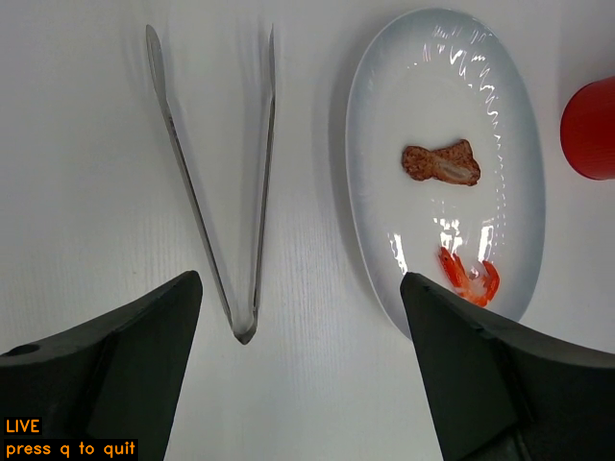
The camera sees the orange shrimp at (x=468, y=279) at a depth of 37.1 cm.
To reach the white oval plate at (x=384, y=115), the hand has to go right.
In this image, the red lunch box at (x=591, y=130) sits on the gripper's right.
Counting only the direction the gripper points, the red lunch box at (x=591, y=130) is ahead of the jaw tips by 23.2 cm.
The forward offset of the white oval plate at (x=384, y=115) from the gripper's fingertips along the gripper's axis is 22.8 cm.
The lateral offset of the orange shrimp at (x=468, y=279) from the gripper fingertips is 16.0 cm to the right.
